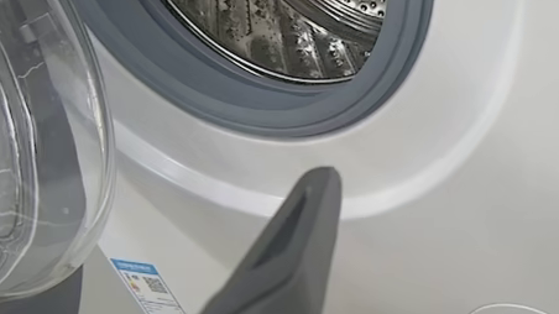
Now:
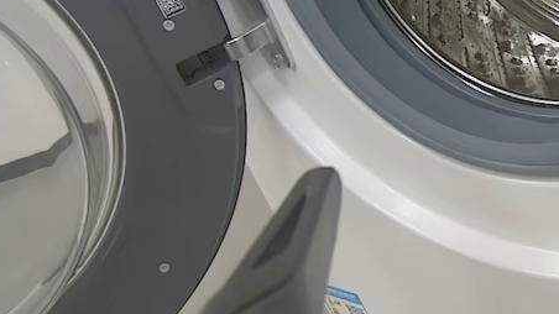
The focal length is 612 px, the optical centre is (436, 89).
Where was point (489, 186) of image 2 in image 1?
[254, 150]
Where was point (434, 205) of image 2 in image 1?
[211, 172]
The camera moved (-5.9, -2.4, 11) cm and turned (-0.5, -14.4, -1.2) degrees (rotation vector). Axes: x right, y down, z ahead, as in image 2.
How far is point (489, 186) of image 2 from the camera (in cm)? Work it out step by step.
Match in image 1: (254, 150)
Lens distortion: small
Corrected for the turn = (254, 150) rotated by (0.5, 14.4, 1.2) degrees = (412, 140)
Disparity in x = 412 - 489 = -77 px
Pixels from centre = 412 - 436 = -24 px
Depth = (focal length × move right - pixels from centre × move ahead) / disparity = (612 × (-5.9) - (-24) × 11) / (-77) = (-3610.8 - (-264)) / (-77) = -3346.8 / (-77) = 43.5 cm
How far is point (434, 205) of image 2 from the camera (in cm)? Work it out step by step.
Match in image 1: (211, 172)
Lens distortion: small
Corrected for the turn = (211, 172) rotated by (0.5, 14.4, 1.2) degrees = (373, 159)
Disparity in x = 373 - 434 = -61 px
Pixels from centre = 373 - 436 = -63 px
Depth = (focal length × move right - pixels from centre × move ahead) / disparity = (612 × (-5.9) - (-63) × 11) / (-61) = (-3610.8 - (-693)) / (-61) = -2917.8 / (-61) = 47.8 cm
